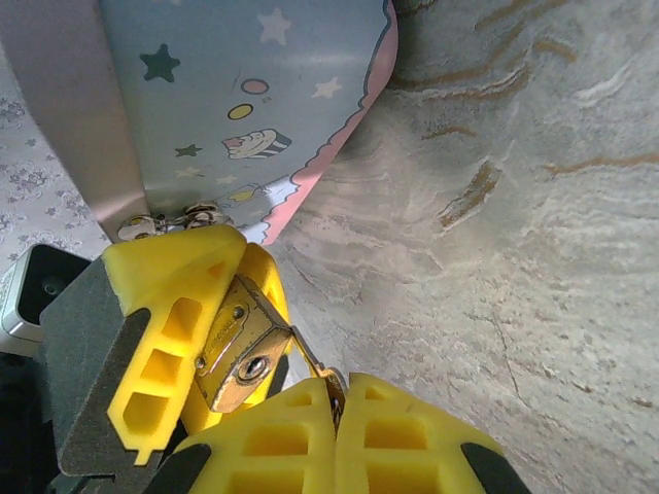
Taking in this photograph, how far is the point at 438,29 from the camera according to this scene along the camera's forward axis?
3.49 inches

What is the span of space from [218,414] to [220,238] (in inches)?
1.97

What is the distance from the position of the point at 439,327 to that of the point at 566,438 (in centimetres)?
4.2

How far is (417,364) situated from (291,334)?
50 mm

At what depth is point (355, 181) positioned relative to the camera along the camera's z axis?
5.55 inches

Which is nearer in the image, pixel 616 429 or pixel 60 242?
pixel 616 429

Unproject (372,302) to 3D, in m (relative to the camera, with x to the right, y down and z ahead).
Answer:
(0.016, 0.021, 0.154)

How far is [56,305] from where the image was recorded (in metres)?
0.12

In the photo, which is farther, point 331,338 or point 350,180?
point 331,338

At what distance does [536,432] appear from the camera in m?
0.09

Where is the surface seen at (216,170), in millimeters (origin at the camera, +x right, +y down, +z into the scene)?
(-33, -22, 116)

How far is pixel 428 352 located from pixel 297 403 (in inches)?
2.42

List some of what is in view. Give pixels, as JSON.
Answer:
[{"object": "key", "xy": [314, 362]}]

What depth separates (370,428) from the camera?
71mm

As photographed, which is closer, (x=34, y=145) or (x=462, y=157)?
(x=462, y=157)

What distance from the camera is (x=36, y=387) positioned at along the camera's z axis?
123mm

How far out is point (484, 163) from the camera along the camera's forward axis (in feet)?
0.28

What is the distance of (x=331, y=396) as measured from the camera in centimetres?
8.1
